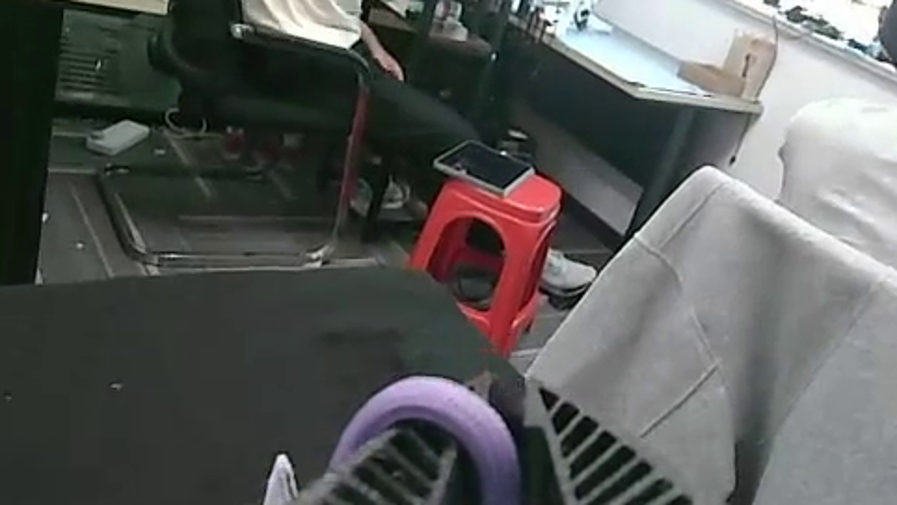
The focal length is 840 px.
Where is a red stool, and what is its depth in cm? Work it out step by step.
Pixel: (522, 217)
Edge pixels: (417, 241), (540, 269)
Span in pixels = sqrt((540 - 417)**2 + (269 - 241)**2) = 126 px
Physical span ~ 29.6 cm
Depth = focal length * physical span / span in pixels = 840 * 29.6 / 126 = 197.3 cm
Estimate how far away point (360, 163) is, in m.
2.244
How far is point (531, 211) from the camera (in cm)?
187.3
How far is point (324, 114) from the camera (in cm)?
214.2
